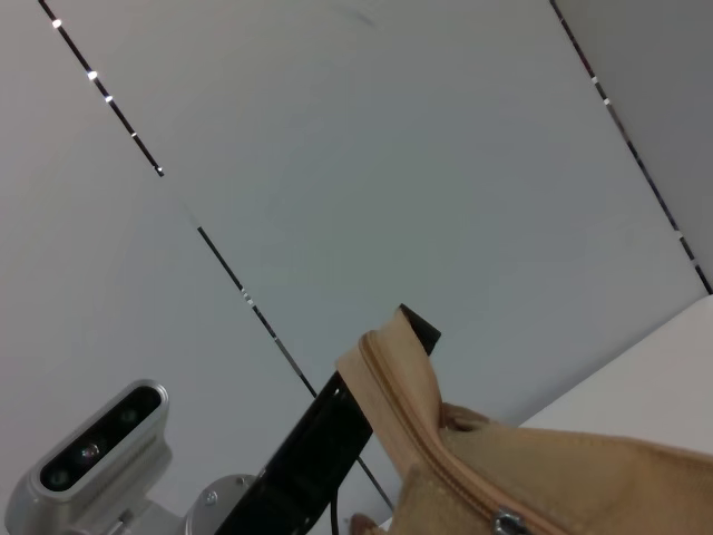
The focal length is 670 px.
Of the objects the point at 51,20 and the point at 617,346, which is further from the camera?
the point at 617,346

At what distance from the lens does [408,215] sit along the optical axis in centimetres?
67.1

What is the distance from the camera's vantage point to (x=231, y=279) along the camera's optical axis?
0.663m

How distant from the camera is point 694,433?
1.728 ft

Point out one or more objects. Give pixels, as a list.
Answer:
- bag (556, 478)

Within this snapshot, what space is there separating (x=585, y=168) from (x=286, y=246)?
0.309 metres

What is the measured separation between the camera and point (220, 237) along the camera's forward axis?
0.655 metres

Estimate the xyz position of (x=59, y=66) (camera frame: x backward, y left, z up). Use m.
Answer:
(-0.617, 0.276, 0.184)

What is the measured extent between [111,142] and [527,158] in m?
0.400

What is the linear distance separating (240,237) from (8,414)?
0.278m

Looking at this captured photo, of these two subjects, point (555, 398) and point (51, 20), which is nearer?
point (51, 20)

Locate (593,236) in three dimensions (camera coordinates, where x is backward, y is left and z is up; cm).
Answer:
(-69.2, -23.4, 3.3)

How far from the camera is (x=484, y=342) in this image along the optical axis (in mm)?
698

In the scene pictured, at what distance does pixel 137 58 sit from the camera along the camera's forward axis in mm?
623

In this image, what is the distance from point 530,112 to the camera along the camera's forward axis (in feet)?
2.196

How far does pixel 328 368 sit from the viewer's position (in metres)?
0.688

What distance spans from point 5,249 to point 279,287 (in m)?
0.254
